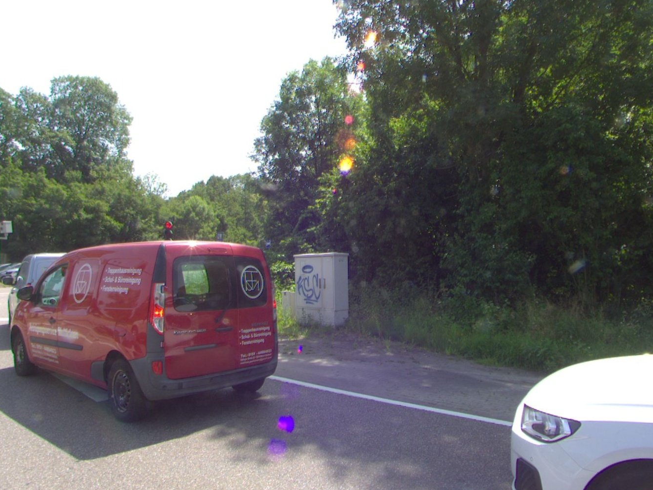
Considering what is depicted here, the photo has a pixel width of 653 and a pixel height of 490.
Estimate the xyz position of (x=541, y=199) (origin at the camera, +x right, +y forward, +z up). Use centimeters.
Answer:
(459, 1050, 93)

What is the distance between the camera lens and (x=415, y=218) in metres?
12.7

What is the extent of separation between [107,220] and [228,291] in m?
50.9

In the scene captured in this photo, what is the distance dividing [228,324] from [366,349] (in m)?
4.29

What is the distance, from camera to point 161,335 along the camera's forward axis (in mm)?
4461

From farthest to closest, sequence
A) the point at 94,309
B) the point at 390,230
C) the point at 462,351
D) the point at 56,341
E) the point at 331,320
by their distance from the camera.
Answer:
1. the point at 390,230
2. the point at 331,320
3. the point at 462,351
4. the point at 56,341
5. the point at 94,309

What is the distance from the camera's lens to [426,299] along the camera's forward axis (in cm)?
1112

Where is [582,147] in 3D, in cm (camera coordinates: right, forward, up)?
(522, 1007, 191)

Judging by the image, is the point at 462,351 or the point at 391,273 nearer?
the point at 462,351

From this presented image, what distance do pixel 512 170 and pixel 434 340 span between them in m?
4.35

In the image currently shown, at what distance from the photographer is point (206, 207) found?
6638cm

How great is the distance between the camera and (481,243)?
35.4ft

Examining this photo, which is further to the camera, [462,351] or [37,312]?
[462,351]

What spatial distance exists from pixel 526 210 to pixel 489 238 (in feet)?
3.66

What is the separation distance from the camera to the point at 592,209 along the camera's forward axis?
10877 mm

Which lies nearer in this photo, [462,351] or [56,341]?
[56,341]

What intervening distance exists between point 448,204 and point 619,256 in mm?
4419

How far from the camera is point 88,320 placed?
17.0 ft

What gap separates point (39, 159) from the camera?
2515 inches

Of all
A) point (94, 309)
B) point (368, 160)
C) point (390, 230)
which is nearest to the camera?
point (94, 309)

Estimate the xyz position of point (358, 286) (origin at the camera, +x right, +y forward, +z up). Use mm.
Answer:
(887, 13556, -1116)

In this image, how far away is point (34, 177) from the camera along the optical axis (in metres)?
57.0

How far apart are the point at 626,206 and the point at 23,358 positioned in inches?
477
